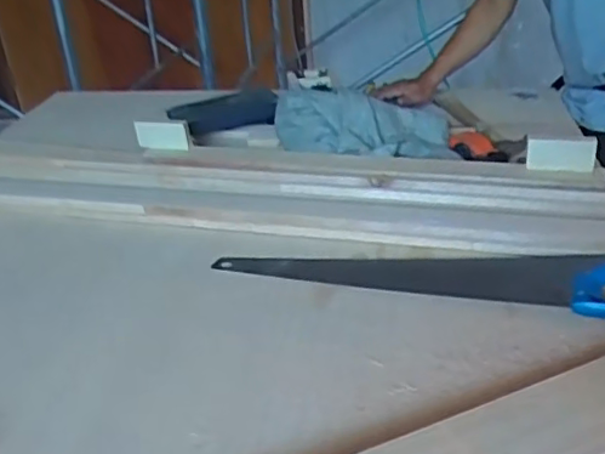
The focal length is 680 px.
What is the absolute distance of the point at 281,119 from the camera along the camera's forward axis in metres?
1.213

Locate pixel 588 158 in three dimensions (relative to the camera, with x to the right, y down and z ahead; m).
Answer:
(0.434, -0.104, 1.013)

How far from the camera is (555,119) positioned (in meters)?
1.413

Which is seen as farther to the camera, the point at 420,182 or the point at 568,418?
the point at 420,182

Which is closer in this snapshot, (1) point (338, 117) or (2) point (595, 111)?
(1) point (338, 117)

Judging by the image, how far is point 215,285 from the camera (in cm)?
92.1

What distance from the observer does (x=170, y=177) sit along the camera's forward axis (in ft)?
3.734

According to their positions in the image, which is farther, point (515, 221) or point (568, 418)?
point (515, 221)

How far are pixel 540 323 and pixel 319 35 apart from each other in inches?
87.94

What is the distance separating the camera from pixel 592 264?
2.828 ft

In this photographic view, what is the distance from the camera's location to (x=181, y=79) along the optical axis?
8.772ft

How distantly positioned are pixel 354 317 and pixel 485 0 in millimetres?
865

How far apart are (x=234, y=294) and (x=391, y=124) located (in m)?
0.431

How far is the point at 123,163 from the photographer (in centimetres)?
123.3

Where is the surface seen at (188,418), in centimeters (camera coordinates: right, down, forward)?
(-11.6, 19.4, 69.7)

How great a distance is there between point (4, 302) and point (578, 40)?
3.360ft

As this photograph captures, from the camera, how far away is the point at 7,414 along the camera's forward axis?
28.69 inches

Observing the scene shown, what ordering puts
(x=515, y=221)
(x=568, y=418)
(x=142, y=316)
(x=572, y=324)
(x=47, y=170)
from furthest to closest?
(x=47, y=170) → (x=515, y=221) → (x=142, y=316) → (x=572, y=324) → (x=568, y=418)

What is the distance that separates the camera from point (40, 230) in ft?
3.432

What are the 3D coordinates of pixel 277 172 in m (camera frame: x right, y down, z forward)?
(-0.041, -0.088, 1.107)

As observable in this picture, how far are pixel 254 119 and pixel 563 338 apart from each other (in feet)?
2.466

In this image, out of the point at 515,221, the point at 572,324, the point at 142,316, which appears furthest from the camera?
the point at 515,221

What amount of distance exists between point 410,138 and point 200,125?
41.6 centimetres
